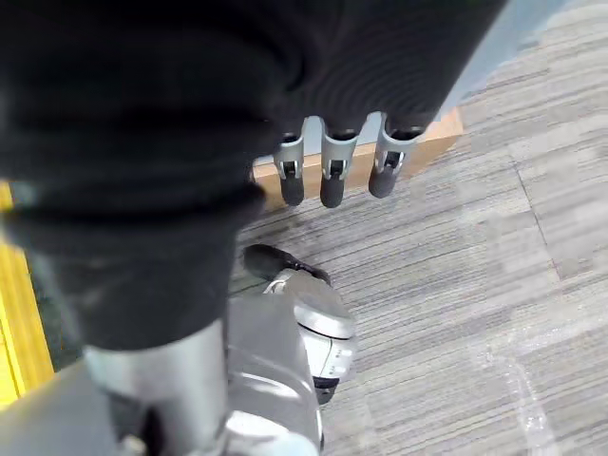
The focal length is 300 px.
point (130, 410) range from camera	92 mm
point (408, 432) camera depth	581 mm
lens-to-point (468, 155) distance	607 mm
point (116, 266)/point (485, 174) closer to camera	point (116, 266)
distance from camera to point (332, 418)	590 mm
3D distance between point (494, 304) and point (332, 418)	389 mm
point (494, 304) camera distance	593 mm
